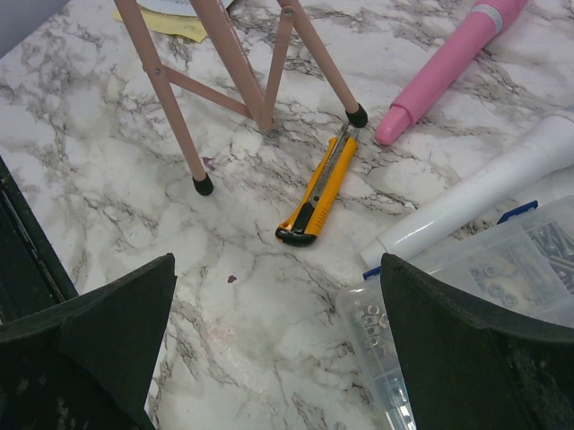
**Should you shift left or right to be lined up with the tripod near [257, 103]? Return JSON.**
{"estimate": "left"}

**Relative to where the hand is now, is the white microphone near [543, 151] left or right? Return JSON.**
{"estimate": "right"}

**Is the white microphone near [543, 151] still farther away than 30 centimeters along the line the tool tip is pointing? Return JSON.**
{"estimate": false}

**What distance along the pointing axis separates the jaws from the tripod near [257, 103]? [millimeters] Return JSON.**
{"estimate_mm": 235}

